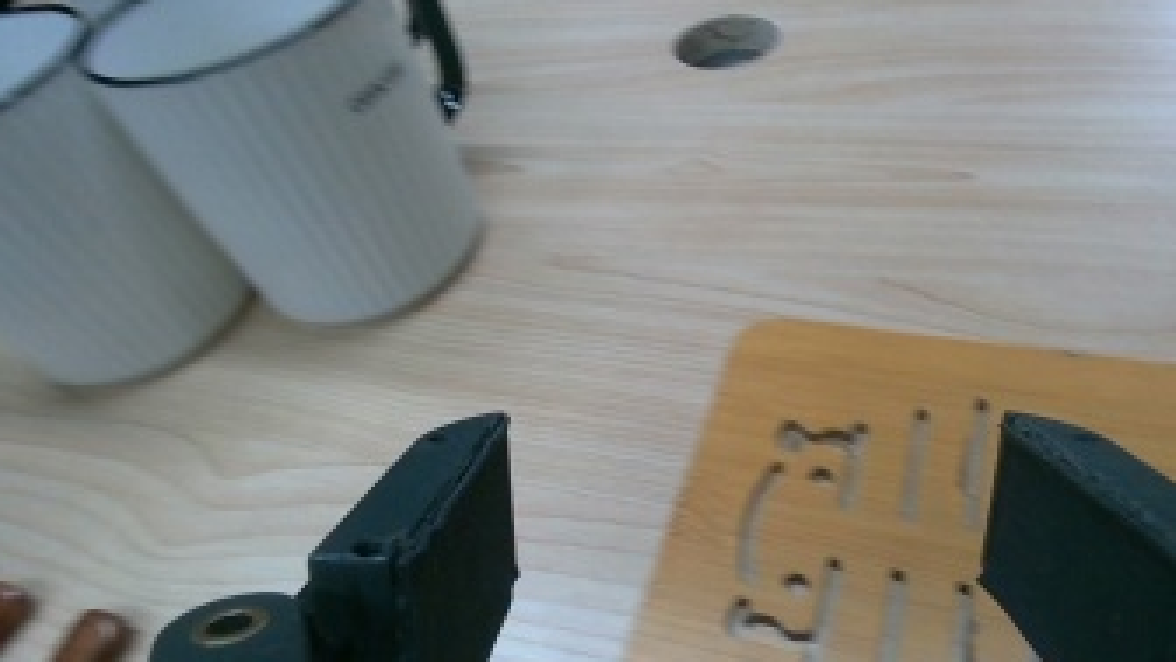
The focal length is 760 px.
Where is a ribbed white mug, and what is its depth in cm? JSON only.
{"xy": [260, 89], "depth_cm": 19.7}
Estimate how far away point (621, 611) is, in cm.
18.8
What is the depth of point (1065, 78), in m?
0.296
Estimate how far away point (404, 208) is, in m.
0.243
